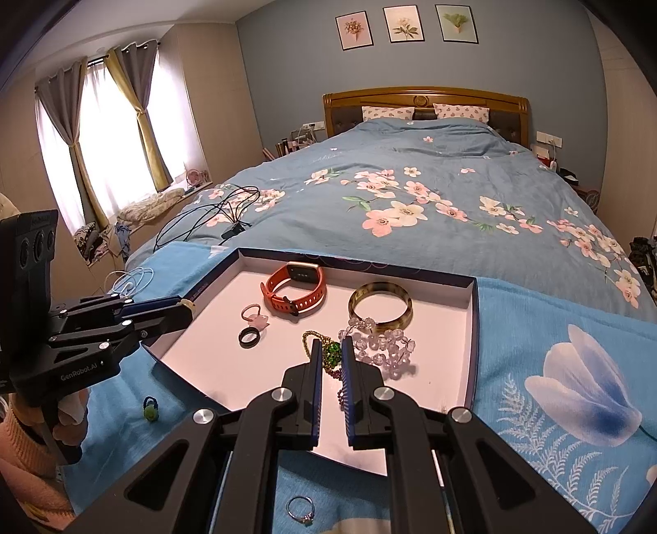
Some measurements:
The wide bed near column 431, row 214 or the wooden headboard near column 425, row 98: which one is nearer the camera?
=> the wide bed
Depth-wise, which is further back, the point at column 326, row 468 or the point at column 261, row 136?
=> the point at column 261, row 136
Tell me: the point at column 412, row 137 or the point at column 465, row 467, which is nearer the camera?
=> the point at column 465, row 467
